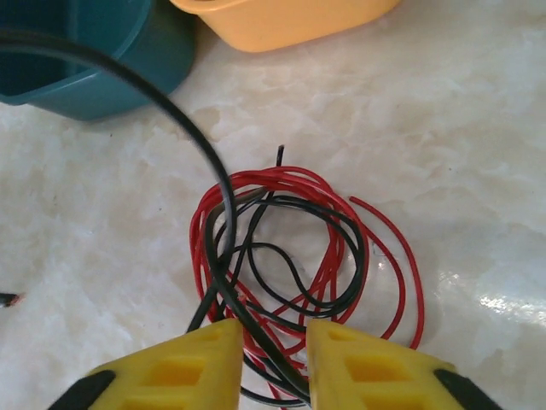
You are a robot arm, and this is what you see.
Please tell me the depth of the surface at 453,260 as seen from the camera. I need it in inches. A rough figure will do. Answer: 7
Please tell me the depth of the surface at 53,320 as seen from the camera. I need it in inches. A rough figure will do. Answer: 11
Please tell me the depth of the surface at 433,138 as seen from the camera. I need it in inches. A rough figure will do. Answer: 8
